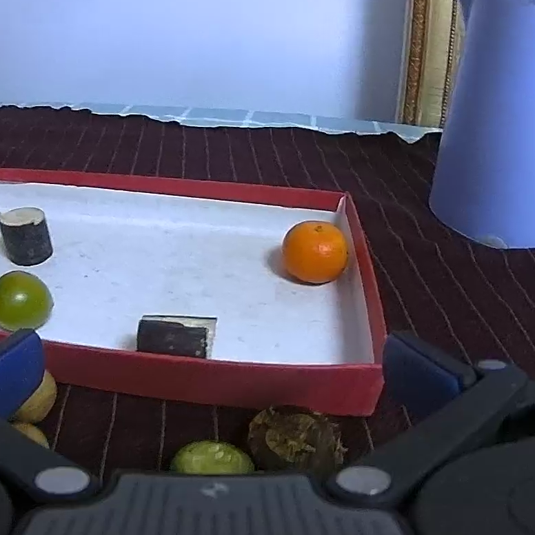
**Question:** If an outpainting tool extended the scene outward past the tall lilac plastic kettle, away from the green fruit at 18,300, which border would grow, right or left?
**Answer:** Right

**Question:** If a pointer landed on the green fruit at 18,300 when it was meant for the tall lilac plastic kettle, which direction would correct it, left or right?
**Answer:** Right

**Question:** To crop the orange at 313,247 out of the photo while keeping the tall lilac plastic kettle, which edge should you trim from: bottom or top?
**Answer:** Bottom

